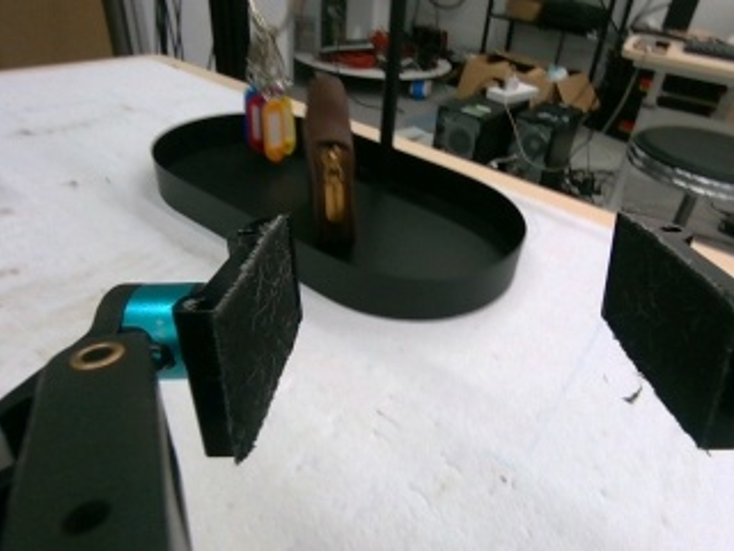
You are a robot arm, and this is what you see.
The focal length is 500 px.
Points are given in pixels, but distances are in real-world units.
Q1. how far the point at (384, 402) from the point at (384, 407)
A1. 3 millimeters

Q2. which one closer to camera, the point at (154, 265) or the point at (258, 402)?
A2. The point at (258, 402)

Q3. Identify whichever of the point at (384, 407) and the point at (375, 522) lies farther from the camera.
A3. The point at (384, 407)

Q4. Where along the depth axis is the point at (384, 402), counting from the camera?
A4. 231 millimeters

